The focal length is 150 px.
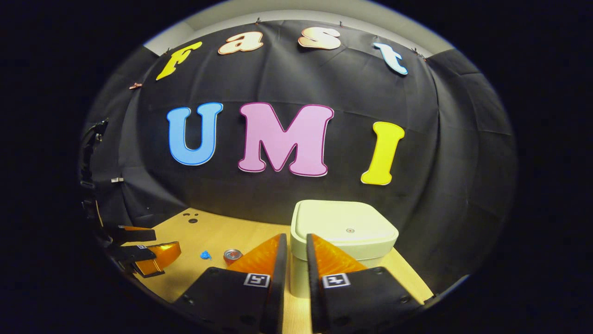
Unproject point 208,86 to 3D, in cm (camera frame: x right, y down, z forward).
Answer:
(-37.3, -41.6, 44.8)

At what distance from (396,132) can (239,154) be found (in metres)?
0.645

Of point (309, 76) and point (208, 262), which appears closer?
point (208, 262)

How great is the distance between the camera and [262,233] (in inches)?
25.24

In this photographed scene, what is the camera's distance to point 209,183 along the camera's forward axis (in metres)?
0.615

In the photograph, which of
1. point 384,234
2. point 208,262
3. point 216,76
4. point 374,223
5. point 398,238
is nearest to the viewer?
point 384,234

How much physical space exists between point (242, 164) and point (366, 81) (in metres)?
0.636

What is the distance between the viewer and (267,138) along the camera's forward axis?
52.9cm

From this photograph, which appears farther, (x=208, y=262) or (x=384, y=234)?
(x=208, y=262)

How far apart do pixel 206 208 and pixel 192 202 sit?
109 millimetres

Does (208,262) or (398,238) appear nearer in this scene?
(208,262)

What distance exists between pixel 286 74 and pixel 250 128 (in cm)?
27.8

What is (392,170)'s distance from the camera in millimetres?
547

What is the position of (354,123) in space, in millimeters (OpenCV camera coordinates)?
(216, -207, 502)

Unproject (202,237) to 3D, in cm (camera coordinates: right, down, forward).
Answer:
(-42.7, 33.3, 51.6)

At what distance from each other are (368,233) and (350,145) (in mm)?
401

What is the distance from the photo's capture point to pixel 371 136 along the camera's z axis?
511mm

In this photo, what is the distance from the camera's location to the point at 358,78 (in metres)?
0.443

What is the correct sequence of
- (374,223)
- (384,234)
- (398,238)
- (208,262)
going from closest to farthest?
(384,234) → (374,223) → (208,262) → (398,238)

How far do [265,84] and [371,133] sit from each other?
18.23 inches

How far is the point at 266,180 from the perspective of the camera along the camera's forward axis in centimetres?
59.6

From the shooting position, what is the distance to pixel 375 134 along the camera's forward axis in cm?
50.6

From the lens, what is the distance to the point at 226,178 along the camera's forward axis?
60.0 centimetres
